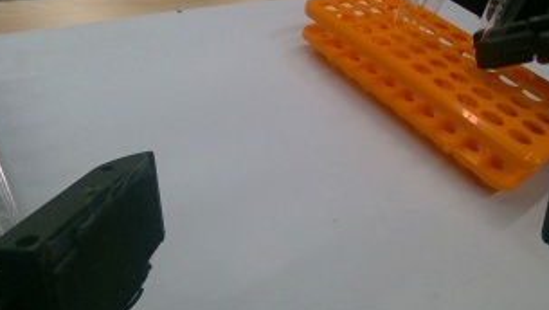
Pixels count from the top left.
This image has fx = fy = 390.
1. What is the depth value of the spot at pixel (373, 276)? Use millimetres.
218 mm
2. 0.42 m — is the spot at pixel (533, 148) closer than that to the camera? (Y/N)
Y
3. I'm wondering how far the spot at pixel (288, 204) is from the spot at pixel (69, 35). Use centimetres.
25.1 cm
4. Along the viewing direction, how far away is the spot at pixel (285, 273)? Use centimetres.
21.4 cm
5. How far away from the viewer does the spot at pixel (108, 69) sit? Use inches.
12.8 in
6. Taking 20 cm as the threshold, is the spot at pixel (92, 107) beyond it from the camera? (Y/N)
Y
